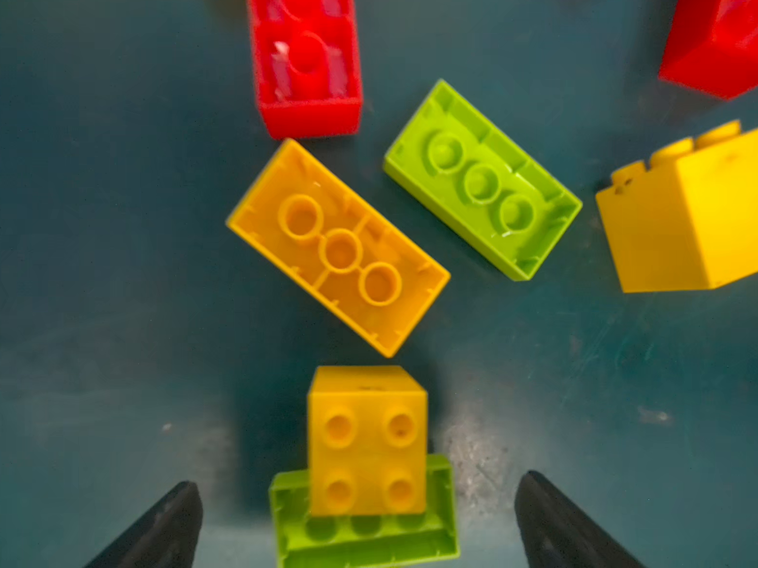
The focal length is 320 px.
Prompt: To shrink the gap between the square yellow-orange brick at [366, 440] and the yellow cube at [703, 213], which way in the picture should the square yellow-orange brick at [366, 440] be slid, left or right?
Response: right

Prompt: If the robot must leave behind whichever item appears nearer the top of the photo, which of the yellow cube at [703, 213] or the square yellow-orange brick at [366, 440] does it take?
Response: the square yellow-orange brick

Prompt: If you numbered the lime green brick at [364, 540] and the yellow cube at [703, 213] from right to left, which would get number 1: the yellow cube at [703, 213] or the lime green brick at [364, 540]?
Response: the yellow cube

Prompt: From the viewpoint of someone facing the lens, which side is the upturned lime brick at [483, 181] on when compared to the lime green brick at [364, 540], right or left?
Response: left

